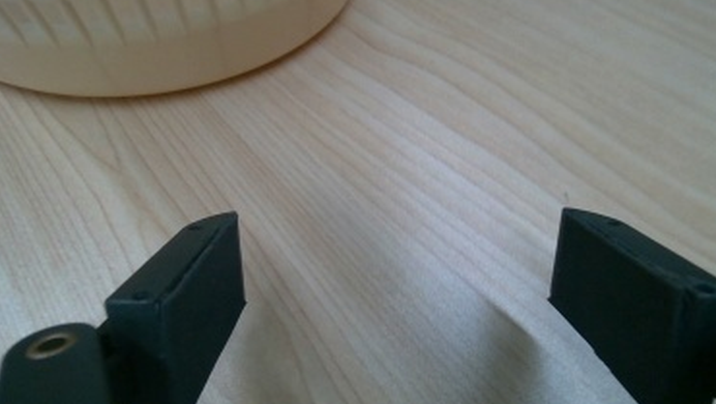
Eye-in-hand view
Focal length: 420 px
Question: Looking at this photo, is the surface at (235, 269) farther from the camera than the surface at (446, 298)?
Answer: No

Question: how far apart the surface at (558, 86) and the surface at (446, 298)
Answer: Approx. 10.4 cm

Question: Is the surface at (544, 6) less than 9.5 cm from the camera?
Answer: No

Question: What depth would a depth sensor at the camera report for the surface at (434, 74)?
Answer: Approx. 16.7 cm

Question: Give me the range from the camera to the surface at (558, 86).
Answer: Approx. 16.5 cm

